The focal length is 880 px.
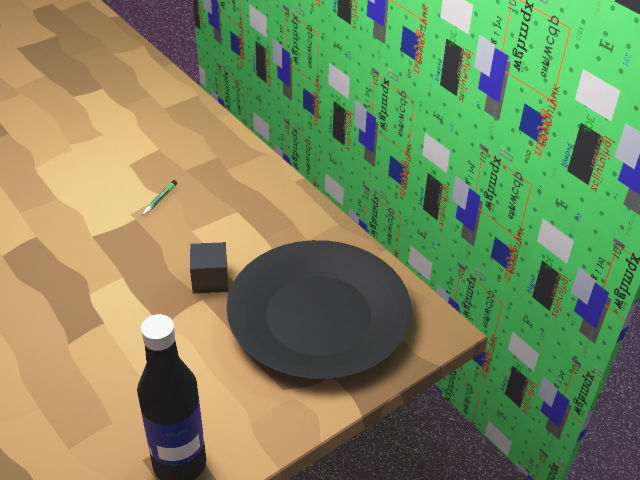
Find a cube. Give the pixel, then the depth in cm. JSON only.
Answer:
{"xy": [208, 267], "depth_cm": 113.3}

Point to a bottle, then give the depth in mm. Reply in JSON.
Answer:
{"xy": [170, 405], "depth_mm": 861}

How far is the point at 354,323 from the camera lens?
1127 mm

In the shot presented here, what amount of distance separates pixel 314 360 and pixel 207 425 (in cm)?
15.3

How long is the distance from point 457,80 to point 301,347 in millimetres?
619

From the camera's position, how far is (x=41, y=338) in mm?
1103

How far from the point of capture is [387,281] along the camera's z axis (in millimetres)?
1163

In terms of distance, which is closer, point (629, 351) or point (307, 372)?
point (307, 372)

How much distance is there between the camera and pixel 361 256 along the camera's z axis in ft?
3.911

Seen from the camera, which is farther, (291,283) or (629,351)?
(629,351)

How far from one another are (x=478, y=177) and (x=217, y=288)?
596 millimetres

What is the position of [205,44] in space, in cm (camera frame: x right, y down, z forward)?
(-28.8, -49.2, 220.9)

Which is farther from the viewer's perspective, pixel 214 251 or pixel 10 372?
pixel 214 251

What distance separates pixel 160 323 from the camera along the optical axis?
0.823 meters

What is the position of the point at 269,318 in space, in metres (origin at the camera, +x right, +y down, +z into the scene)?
(-0.065, 0.101, 1.130)

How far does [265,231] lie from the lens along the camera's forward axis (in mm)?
1253

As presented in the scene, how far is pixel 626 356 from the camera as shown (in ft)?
6.778

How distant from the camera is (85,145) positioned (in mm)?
1386

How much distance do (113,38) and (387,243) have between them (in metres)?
0.706
